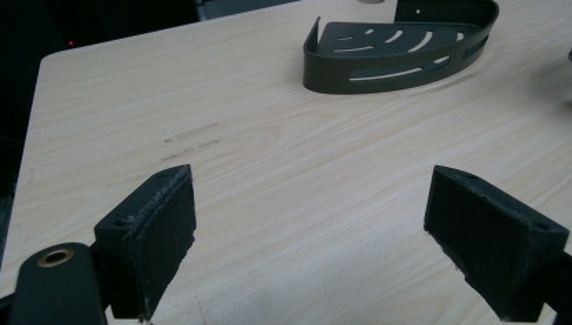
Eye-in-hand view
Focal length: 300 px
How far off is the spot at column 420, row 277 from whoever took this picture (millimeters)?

171

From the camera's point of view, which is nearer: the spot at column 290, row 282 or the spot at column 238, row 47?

spot at column 290, row 282

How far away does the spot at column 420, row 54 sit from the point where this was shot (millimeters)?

306

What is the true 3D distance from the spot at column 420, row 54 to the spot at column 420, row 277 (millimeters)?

231

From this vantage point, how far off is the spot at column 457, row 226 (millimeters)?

86

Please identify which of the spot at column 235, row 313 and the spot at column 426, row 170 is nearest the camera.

spot at column 235, row 313

